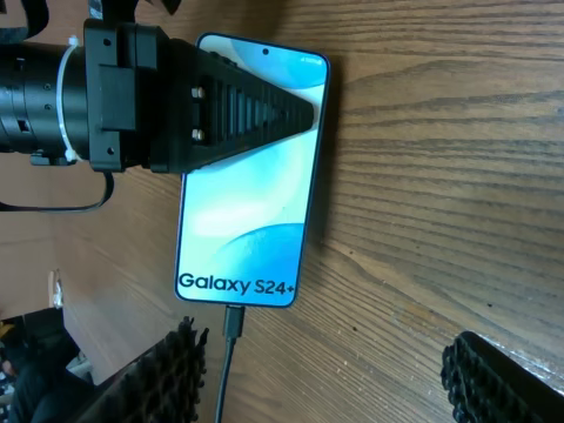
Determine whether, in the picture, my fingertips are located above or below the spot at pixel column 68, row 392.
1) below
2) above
2
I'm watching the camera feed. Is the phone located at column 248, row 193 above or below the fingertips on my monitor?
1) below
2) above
2
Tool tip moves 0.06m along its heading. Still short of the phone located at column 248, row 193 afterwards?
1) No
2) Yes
2
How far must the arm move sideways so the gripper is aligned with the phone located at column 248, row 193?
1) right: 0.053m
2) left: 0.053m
2
